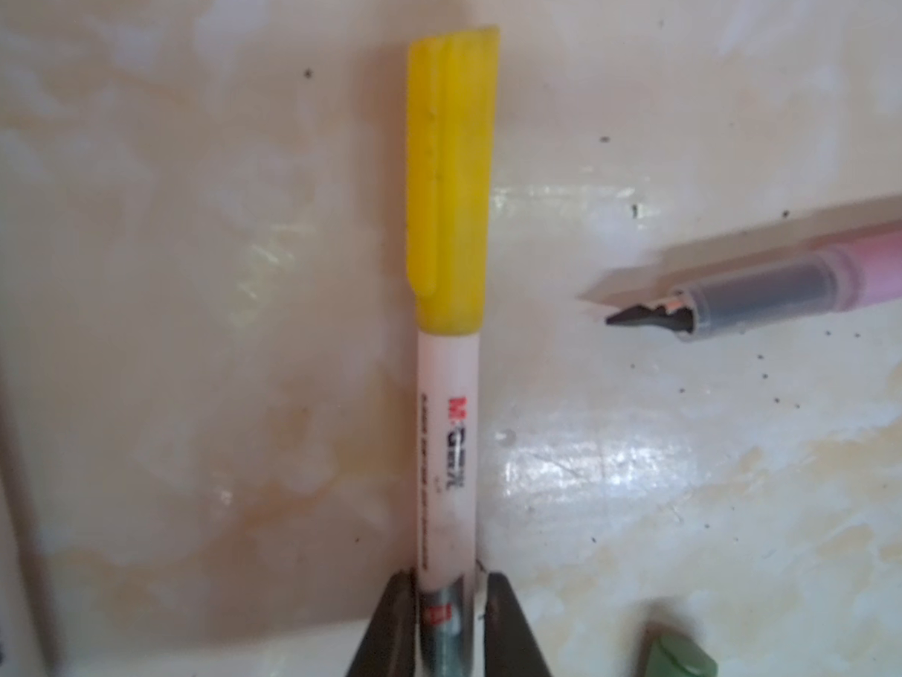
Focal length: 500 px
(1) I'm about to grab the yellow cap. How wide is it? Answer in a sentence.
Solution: The yellow cap is approximately 1.2 centimetres in width.
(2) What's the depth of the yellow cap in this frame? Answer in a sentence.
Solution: From the viewpoint of this photo, the yellow cap is 6.6 centimetres away.
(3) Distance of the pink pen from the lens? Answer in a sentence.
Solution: Seen from the camera, the pink pen lies at a depth of 8.7 centimetres.
